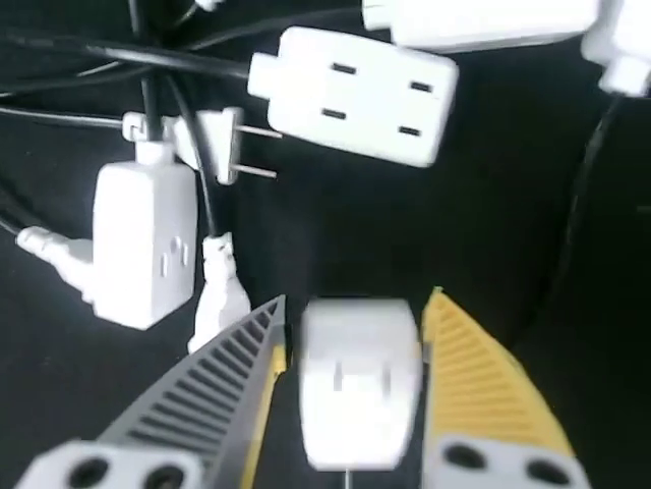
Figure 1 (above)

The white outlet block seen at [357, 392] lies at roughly 113 mm from the camera.
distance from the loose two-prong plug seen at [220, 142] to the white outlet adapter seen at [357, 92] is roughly 46 mm
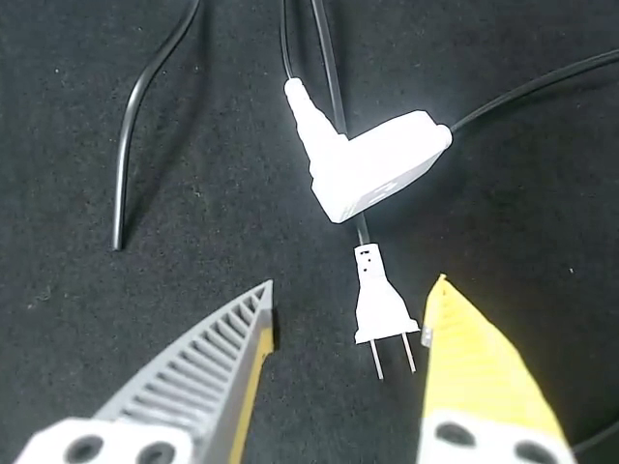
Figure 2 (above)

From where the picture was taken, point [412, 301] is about 182 mm away.
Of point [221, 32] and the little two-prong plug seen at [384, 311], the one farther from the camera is point [221, 32].
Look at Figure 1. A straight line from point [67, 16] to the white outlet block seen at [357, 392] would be 148 mm long.
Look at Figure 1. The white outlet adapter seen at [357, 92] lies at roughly 125 mm from the camera.
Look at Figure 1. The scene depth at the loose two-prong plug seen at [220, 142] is 144 mm.
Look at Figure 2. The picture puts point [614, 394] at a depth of 171 mm.
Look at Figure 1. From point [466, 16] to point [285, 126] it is 53 mm.
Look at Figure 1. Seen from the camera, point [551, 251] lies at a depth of 149 mm.
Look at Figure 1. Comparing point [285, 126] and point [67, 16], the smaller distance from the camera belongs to point [285, 126].
